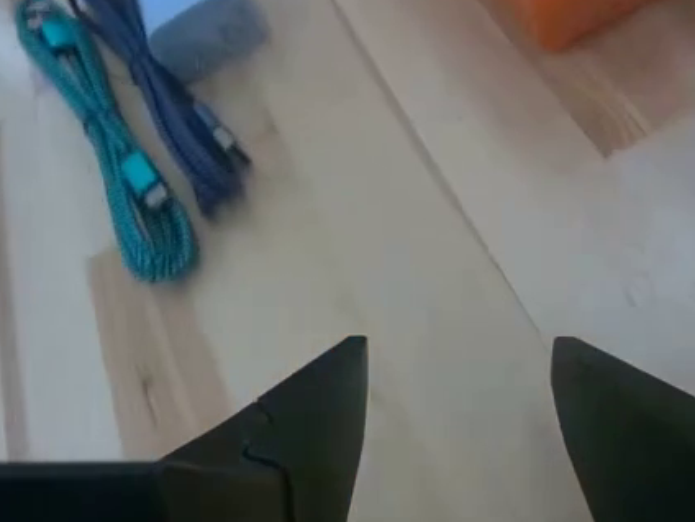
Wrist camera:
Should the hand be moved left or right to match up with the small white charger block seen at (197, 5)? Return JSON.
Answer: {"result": "left"}
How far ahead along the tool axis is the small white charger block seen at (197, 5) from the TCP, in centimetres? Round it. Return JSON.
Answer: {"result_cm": 11}
